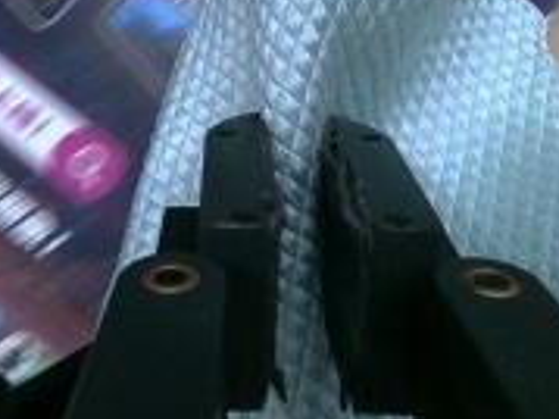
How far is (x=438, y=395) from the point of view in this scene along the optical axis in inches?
2.78

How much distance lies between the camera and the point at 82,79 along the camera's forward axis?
0.121m

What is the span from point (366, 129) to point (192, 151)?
28mm

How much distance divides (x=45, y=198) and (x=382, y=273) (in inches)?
2.70

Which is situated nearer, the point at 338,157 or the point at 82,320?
the point at 338,157

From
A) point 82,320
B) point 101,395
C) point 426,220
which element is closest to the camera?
point 101,395

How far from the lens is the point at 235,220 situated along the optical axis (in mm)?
73

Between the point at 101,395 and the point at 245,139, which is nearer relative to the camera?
the point at 101,395

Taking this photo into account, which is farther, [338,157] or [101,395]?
[338,157]

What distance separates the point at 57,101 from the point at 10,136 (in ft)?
0.034

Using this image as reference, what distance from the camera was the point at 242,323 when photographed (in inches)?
2.93

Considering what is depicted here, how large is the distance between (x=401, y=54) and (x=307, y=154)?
2.1 centimetres

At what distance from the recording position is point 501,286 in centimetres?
7.0

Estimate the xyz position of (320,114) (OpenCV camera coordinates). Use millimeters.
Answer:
(5, -13, 90)

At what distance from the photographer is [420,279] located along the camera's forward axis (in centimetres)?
7.3

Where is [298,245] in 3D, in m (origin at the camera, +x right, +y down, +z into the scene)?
(0.002, 0.005, 0.091)

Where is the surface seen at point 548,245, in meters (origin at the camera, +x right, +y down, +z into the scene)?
(0.038, 0.005, 0.100)

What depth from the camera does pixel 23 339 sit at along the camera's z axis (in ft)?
0.370

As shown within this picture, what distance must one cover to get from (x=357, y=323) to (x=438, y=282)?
0.011m

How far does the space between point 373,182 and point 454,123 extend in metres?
0.030

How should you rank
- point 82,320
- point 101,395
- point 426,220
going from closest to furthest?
point 101,395, point 426,220, point 82,320

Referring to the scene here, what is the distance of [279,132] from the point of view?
8.9cm

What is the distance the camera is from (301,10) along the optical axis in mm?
86
